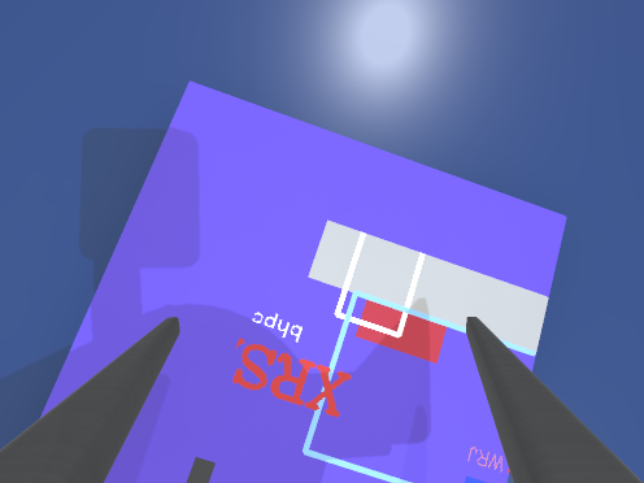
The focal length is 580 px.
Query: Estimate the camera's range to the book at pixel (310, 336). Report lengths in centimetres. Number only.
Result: 19.1
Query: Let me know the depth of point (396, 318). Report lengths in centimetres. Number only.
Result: 19.5
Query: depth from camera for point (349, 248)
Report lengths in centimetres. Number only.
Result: 20.0
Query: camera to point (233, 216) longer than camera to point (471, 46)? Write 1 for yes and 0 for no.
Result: 0
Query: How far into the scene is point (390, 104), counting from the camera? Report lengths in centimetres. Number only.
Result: 22.8
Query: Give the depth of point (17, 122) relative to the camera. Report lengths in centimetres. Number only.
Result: 21.2
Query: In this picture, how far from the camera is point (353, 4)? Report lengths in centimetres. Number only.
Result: 23.7
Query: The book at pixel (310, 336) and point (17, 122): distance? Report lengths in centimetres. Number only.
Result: 12.8
